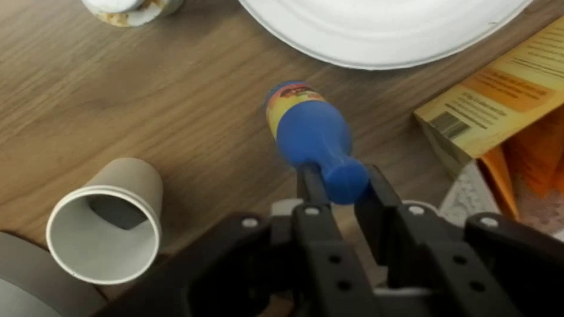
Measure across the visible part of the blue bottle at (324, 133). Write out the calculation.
Physical size ≈ 3.0 cm
Edges: (295, 166), (342, 115)
Size in pixels = √((342 − 295)² + (166 − 115)²) = 69 px
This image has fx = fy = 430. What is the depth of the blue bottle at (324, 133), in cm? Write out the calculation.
Distance = focal length × physical size / size in pixels = 430 × 3.0 / 69 = 18.7 cm
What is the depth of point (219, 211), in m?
0.31
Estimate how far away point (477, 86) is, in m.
0.27
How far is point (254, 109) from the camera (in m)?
0.29
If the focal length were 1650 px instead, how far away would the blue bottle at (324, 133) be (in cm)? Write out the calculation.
Distance = focal length × physical size / size in pixels = 1650 × 3.0 / 69 = 71.7 cm
